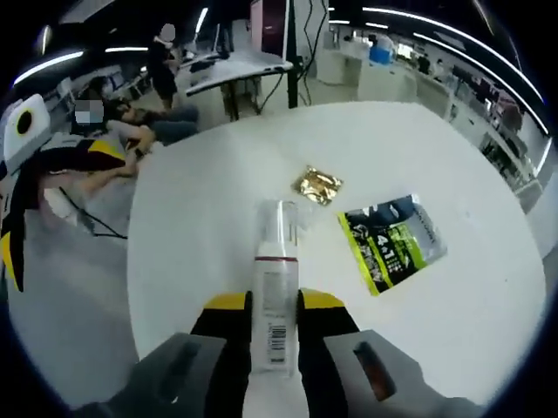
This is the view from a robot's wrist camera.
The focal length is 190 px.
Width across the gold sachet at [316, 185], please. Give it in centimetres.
It's about 6.6cm across.
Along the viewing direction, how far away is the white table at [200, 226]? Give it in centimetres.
It's 24.7cm away.
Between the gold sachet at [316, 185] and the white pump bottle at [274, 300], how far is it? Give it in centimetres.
Close to 21.2cm.
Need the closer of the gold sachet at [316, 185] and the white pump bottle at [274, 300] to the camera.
The white pump bottle is closer to the camera.
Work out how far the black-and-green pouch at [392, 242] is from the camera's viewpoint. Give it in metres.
Its depth is about 0.210m.
